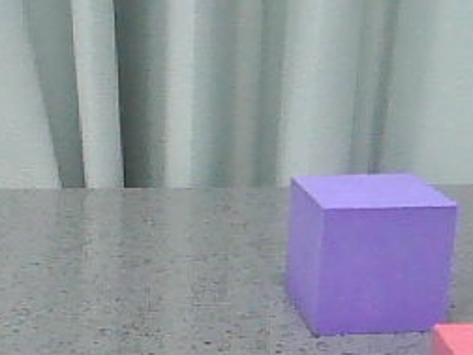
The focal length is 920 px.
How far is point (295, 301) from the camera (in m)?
0.448
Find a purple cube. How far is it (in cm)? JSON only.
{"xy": [370, 235], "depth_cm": 39.9}
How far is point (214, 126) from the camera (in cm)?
67.3
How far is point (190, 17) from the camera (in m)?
0.626
